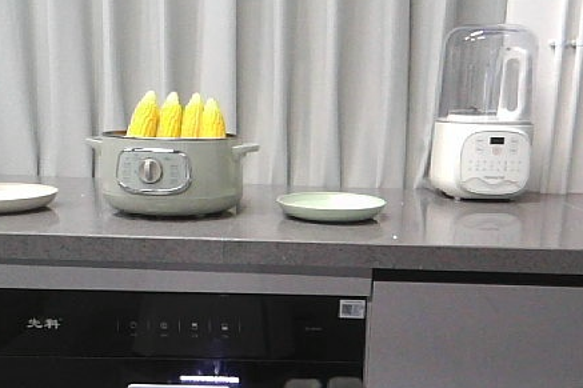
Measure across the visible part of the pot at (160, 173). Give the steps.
Actual size ≈ 23.9 cm
Edge pixels: (99, 171), (242, 177)
Apparent size = √((242 - 99)² + (177 - 171)²) = 143 px
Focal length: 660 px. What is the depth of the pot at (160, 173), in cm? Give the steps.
Distance = focal length × actual size / apparent size = 660 × 23.9 / 143 = 110.3 cm
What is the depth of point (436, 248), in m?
0.991
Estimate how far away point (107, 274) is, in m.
1.005
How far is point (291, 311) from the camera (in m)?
1.026
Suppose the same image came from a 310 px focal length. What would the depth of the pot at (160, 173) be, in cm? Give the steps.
Distance = focal length × actual size / apparent size = 310 × 23.9 / 143 = 51.8 cm
